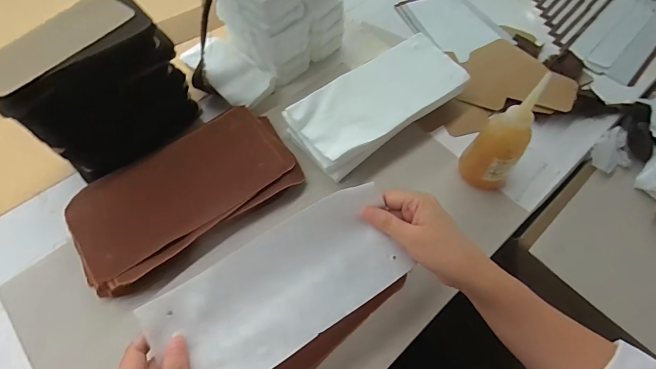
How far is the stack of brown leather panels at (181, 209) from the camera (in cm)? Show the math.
Edges: (80, 261), (281, 138)
Actual span ≈ 30.6 cm
Span in the image = √((281 − 80)² + (261 − 138)²) = 236 px
Focal length ≈ 360 px
Depth = focal length × actual span ÷ span in the image = 360 × 30.6 ÷ 236 = 46.7 cm
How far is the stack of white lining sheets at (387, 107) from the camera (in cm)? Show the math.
Edges: (304, 152), (443, 51)
Actual span ≈ 24.7 cm
Span in the image = √((443 − 304)² + (152 − 51)²) = 172 px
Depth = focal length × actual span ÷ span in the image = 360 × 24.7 ÷ 172 = 51.7 cm
